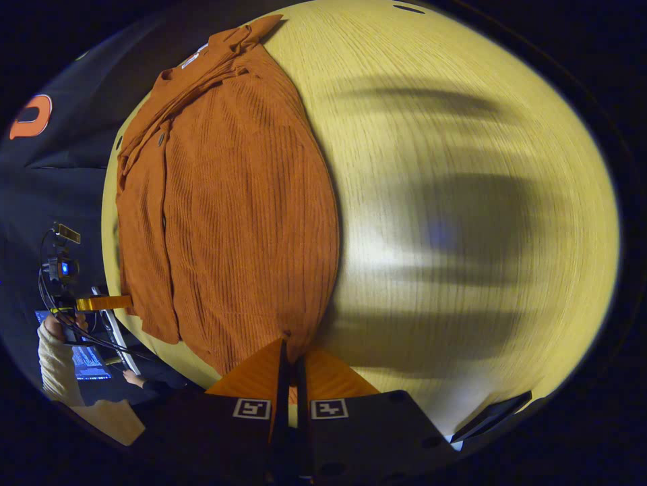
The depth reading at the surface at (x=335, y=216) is 4.9 inches.
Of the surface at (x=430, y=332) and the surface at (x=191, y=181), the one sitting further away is the surface at (x=191, y=181).
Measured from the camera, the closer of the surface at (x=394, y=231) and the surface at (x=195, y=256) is the surface at (x=394, y=231).
